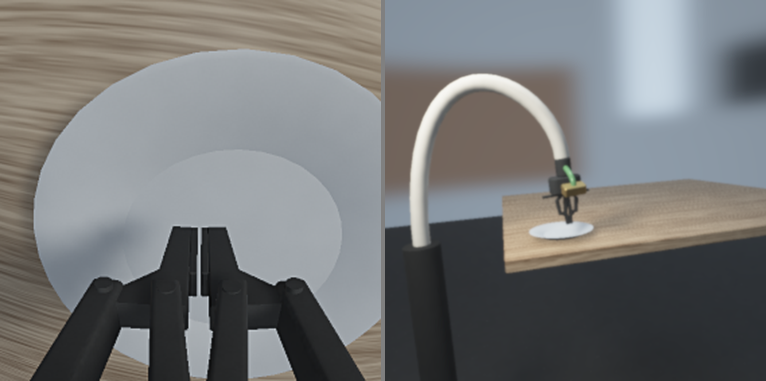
* **the plate near column 243, row 170 range from camera:** 131 millimeters
* **farther one between the surface at column 35, row 151 and the surface at column 364, row 55:** the surface at column 35, row 151
* **range offset the surface at column 23, row 243 behind the surface at column 203, row 185:** 31 millimeters
